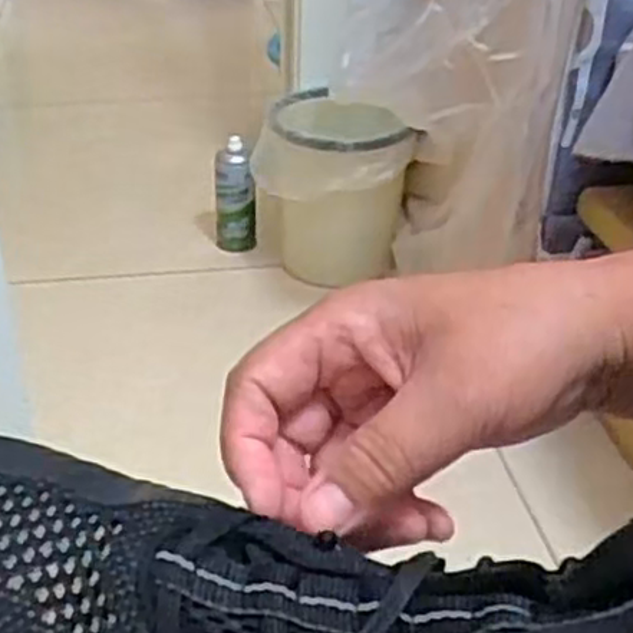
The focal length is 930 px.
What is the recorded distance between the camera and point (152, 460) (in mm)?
1102

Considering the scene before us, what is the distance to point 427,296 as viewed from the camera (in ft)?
0.940

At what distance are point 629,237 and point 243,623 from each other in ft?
2.901

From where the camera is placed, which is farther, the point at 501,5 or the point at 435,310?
the point at 501,5

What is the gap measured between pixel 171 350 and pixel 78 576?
965 mm

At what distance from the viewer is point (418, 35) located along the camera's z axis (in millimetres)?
920

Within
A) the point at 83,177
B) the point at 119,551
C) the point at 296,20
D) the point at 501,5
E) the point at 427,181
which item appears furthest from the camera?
the point at 83,177

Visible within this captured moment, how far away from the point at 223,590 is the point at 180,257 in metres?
1.181

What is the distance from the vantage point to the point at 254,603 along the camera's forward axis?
23.2 cm

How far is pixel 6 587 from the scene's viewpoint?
22.0 cm

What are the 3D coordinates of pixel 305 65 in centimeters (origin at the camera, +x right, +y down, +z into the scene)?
(-2.2, -43.0, 159.0)

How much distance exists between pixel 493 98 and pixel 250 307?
1.584ft

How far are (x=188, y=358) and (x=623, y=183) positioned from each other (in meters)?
0.553

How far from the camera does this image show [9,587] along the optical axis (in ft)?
0.723

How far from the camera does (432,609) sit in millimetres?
238

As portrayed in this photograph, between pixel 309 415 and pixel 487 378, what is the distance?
62mm

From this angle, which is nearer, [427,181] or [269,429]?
[269,429]

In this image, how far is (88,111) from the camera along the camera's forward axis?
1821mm

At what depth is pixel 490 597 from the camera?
0.238 meters

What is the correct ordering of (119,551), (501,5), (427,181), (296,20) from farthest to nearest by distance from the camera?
1. (296,20)
2. (427,181)
3. (501,5)
4. (119,551)

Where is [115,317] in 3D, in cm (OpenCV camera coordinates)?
(-26.5, 0.2, 120.3)

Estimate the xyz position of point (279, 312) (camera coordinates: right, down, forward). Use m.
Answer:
(-0.055, -0.006, 1.315)
